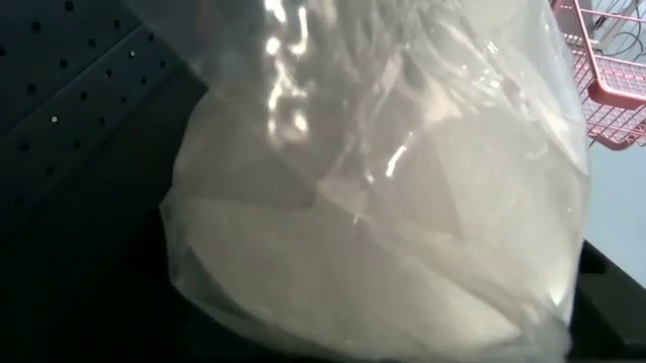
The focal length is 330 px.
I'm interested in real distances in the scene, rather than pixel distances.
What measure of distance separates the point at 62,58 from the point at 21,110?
4.1 cm

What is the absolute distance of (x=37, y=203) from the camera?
223 mm

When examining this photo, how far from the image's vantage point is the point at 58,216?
0.739 feet

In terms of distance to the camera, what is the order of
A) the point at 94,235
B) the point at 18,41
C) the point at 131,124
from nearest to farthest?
the point at 18,41
the point at 94,235
the point at 131,124

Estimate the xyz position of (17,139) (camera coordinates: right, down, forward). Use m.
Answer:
(-0.185, -0.030, 0.203)

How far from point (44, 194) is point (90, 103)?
2.75 inches

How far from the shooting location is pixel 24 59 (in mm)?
196

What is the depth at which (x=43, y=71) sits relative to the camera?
8.14 inches

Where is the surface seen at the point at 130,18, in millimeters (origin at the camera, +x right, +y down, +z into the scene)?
(-144, -129, 252)

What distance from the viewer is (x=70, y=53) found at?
218mm

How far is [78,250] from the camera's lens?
0.218 meters

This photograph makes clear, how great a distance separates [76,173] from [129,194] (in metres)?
0.041

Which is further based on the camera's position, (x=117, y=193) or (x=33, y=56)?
(x=117, y=193)

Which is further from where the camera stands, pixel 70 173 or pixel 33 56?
pixel 70 173

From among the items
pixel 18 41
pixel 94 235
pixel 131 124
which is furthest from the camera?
pixel 131 124

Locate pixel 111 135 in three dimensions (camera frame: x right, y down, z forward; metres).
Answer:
(-0.164, -0.041, 0.261)

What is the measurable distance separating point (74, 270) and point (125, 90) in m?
0.141

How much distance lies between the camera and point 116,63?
9.85 inches

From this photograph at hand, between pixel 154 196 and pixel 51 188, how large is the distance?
0.066 m

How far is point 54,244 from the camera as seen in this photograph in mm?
217

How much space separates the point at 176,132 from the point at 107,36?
8.0 centimetres

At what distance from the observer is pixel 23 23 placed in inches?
7.55

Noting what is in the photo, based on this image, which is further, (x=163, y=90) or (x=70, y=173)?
(x=163, y=90)
